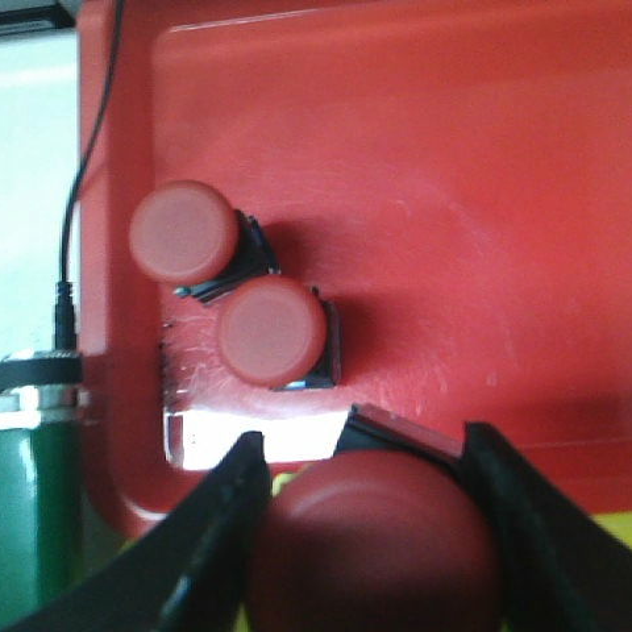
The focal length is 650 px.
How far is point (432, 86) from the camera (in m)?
0.309
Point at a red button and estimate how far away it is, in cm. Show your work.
Location: (186, 229)
Edges: (132, 222), (235, 243)
Span in pixels = √((235 − 132)² + (243 − 222)²) = 105 px
Physical span ≈ 3.8 cm
Depth = focal length × physical span / span in pixels = 650 × 3.8 / 105 = 23.5 cm
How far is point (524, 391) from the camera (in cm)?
28.2
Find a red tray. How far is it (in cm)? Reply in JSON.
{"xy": [528, 194], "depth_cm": 29.7}
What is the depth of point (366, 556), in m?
0.088
